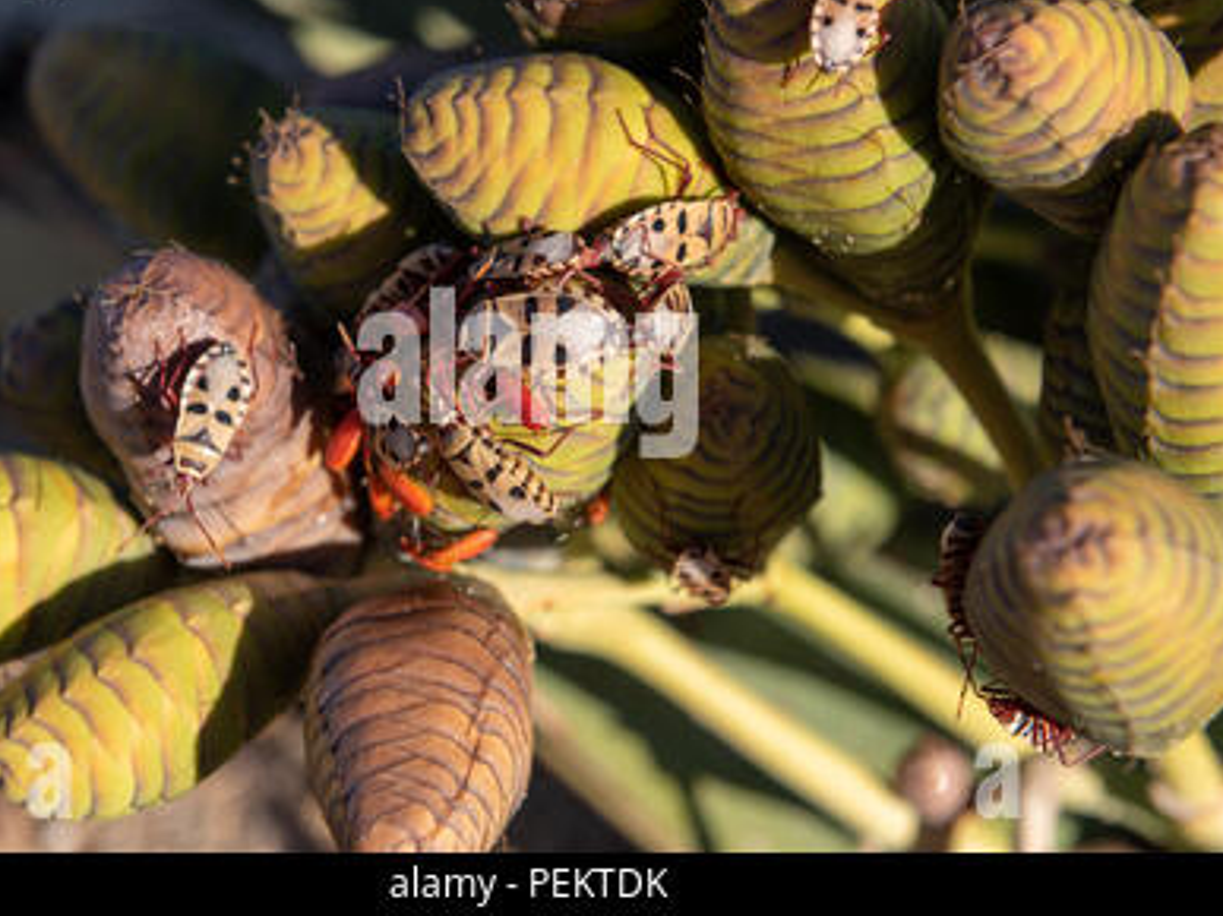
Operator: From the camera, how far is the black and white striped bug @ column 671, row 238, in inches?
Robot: 11.1 in.
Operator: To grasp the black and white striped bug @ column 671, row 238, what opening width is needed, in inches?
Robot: 0.3 in.
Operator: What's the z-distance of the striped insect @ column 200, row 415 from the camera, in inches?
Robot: 11.2 in.
